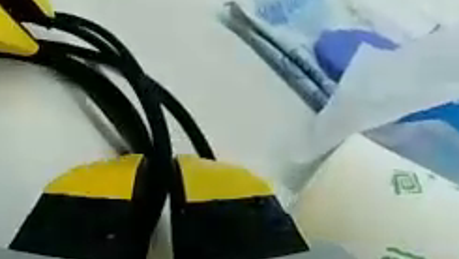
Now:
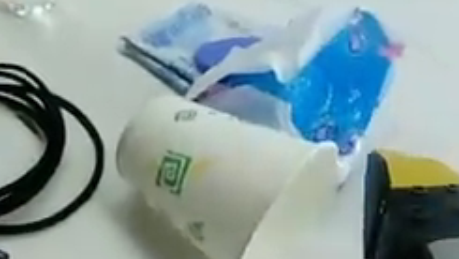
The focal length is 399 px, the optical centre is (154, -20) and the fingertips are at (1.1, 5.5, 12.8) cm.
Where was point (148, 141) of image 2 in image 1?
[351, 218]
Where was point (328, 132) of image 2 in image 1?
out of view
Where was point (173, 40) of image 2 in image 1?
[289, 18]
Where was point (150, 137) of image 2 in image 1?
[356, 212]
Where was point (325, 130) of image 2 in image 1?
out of view
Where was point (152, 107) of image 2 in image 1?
[355, 162]
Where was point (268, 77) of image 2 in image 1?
out of view
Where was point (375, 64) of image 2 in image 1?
out of view
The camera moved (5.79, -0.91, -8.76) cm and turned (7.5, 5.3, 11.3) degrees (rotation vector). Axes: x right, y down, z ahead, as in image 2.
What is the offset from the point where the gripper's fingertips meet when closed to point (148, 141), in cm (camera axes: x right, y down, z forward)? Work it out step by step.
Same point in image 1: (351, 218)
Lens distortion: too large to triangulate
Depth ≈ 16.3 cm
Right of the camera ≈ -0.2 cm
Down from the camera ≈ 7.0 cm
Offset = (right, down, depth) − fingertips = (-0.2, 7.0, 16.3) − (1.1, 5.5, 12.8) = (-1.3, 1.5, 3.5) cm
Would closing now pinch that exact spot? no
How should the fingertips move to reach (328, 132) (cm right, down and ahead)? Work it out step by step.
Same point in image 1: out of view, so can't triangulate
Depth ≈ 19.4 cm
Right of the camera ≈ 9.6 cm
Down from the camera ≈ 8.4 cm
Offset = (right, down, depth) − fingertips = (9.6, 8.4, 19.4) − (1.1, 5.5, 12.8) = (8.5, 2.9, 6.6) cm
Would closing now pinch that exact spot? no
